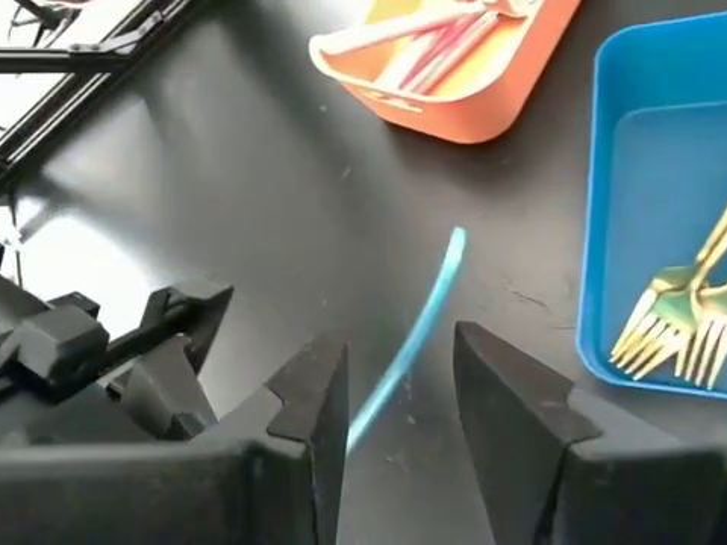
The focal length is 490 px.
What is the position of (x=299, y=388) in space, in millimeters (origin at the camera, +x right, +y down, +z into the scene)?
(-10, 17, 74)

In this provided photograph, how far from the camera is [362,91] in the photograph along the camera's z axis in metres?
0.333

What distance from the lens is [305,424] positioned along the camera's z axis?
64mm

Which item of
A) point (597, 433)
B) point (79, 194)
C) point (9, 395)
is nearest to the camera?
point (597, 433)

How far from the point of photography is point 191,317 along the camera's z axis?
7.82 inches

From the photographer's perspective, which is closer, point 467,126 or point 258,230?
point 467,126

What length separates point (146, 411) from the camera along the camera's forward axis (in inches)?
5.58

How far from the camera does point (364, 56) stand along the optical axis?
14.03 inches

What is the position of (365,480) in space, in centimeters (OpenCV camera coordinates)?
(0.1, 13.7, 32.4)

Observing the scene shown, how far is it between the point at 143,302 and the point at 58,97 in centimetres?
34.0

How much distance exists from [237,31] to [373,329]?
0.373 meters

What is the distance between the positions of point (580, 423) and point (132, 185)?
553mm

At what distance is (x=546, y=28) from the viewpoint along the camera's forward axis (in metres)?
0.307

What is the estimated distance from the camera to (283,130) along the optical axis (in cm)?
44.8

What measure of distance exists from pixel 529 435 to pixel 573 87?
33.0cm

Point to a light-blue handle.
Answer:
(415, 341)

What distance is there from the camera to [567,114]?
336 millimetres
